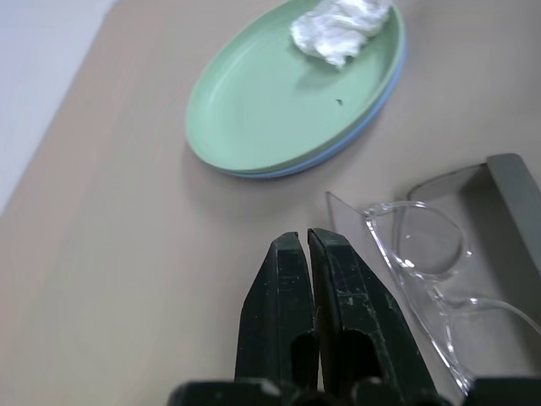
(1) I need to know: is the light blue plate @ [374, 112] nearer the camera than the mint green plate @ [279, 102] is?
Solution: yep
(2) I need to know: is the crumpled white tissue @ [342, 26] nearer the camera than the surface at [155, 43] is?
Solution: yep
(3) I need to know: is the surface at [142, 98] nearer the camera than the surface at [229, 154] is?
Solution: nope
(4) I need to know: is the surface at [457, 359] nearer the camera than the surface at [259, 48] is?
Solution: yep
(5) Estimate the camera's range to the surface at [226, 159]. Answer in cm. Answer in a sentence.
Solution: The surface at [226, 159] is at a depth of 27 cm.
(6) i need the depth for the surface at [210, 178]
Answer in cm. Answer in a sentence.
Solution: The distance between the camera and the surface at [210, 178] comes out to 28 cm.
